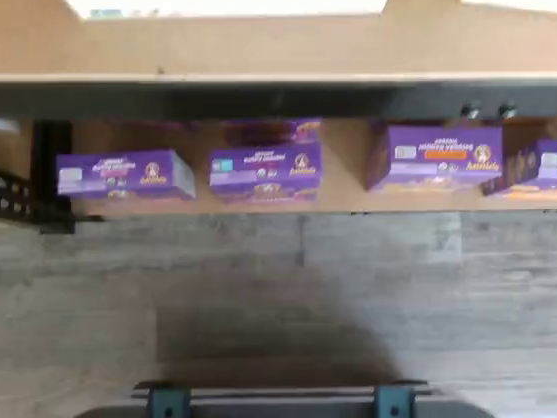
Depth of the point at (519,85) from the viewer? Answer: 29.8 centimeters.
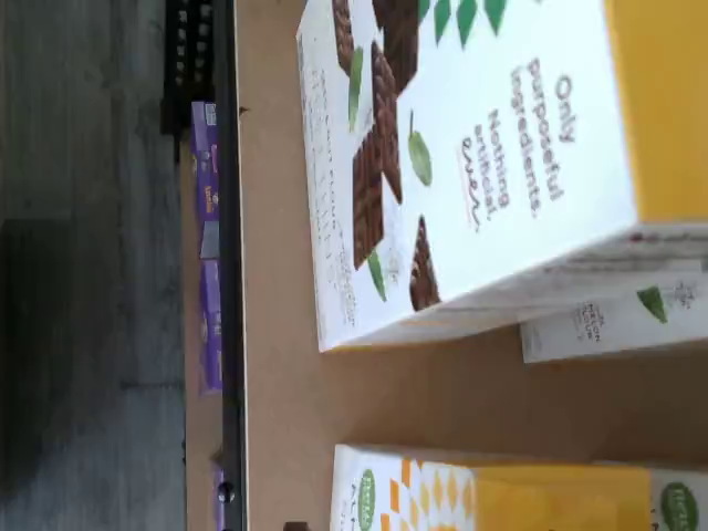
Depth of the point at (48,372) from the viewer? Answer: 90.5 centimeters.
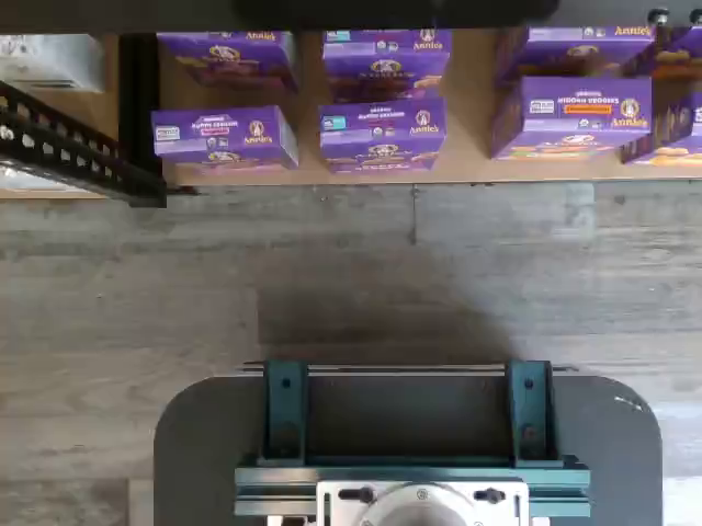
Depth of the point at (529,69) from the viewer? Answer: 82.9 centimeters.
